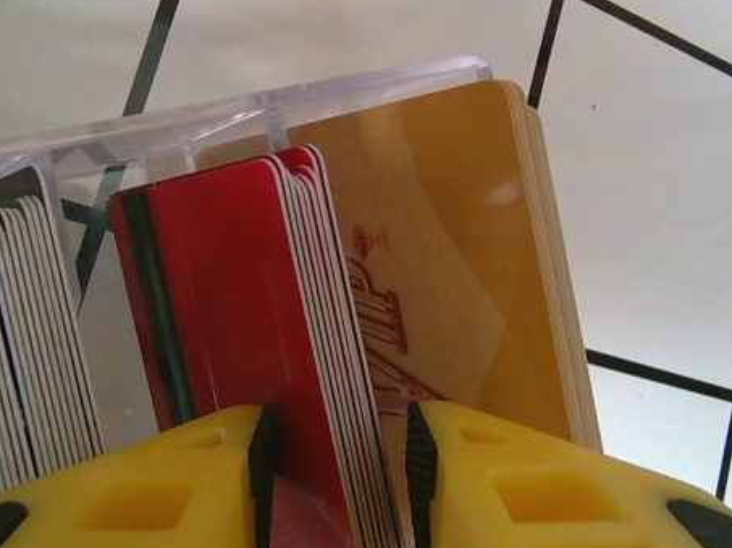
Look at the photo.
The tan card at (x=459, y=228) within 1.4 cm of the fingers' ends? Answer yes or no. no
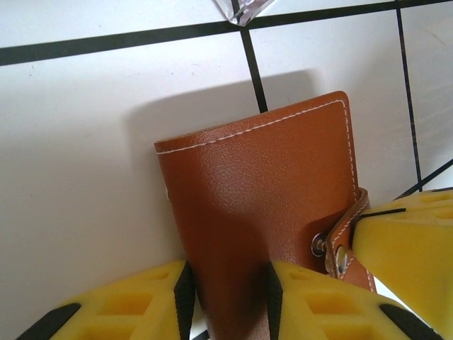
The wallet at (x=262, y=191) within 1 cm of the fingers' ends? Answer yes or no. no
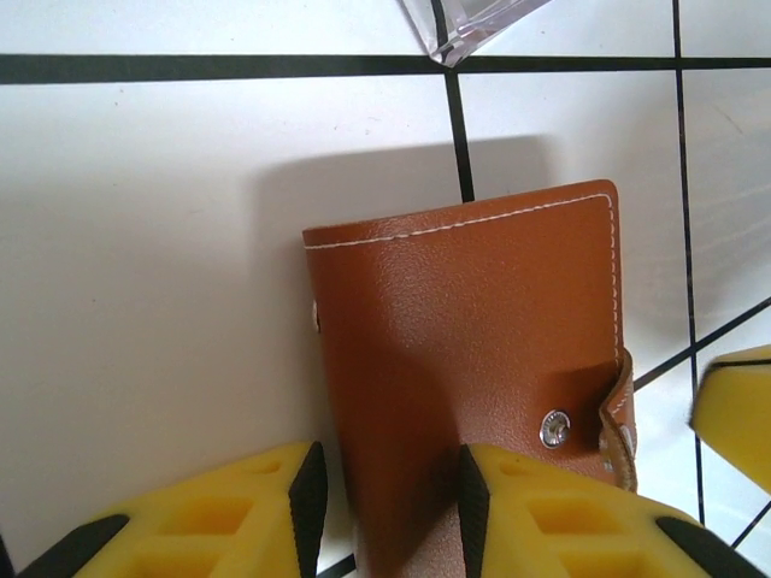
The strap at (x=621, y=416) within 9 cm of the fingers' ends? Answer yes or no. yes
